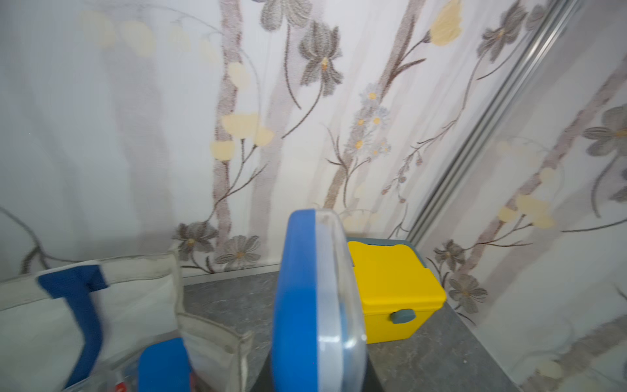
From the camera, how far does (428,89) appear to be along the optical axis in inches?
19.15

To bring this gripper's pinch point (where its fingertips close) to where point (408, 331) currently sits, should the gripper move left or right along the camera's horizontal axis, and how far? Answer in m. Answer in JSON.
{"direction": "right", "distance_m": 0.186}

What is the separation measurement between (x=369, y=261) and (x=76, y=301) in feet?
1.297

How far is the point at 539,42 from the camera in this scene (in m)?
0.511

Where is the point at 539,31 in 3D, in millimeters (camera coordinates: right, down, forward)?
(512, -353, 507)

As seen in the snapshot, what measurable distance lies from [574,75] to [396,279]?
57.1 centimetres

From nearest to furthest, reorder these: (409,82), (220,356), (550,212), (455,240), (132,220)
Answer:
(220,356), (132,220), (409,82), (550,212), (455,240)

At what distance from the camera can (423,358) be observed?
1.541 ft

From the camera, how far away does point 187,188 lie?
38.2cm

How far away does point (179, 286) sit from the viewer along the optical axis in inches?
8.31

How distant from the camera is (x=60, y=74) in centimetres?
25.4

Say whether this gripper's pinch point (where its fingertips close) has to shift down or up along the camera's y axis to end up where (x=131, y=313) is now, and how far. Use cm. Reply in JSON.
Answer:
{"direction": "down", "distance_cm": 7.5}

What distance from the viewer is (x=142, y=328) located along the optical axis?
26.8cm

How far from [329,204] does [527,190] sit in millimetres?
481

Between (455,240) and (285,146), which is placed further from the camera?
(455,240)

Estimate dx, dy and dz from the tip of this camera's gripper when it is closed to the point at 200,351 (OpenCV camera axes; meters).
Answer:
(-0.125, 0.105, 0.136)

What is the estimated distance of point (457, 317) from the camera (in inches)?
23.33

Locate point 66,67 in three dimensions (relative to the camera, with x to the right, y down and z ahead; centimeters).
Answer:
(-29.1, -13.6, 25.3)

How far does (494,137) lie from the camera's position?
59.7cm

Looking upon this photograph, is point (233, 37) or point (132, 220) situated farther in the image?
point (132, 220)

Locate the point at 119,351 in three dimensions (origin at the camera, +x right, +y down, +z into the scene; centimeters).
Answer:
(-24.6, 18.1, 26.9)

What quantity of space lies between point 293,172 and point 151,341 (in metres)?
0.327

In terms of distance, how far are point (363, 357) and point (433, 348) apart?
1.882 ft

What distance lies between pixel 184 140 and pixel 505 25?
68.0 centimetres

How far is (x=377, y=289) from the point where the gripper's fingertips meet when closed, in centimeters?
32.0

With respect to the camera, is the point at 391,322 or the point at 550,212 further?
the point at 550,212

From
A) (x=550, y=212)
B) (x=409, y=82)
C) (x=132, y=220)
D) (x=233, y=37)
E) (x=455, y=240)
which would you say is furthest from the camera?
(x=455, y=240)
